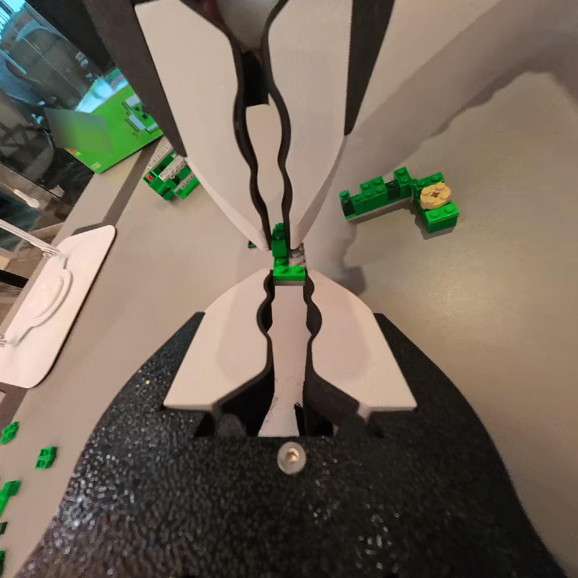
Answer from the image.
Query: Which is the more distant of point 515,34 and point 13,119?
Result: point 13,119
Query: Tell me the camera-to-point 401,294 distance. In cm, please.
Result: 15.1
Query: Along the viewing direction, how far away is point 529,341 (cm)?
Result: 11.7
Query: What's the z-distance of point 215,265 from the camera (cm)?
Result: 23.3
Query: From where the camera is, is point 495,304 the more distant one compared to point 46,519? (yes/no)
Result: no
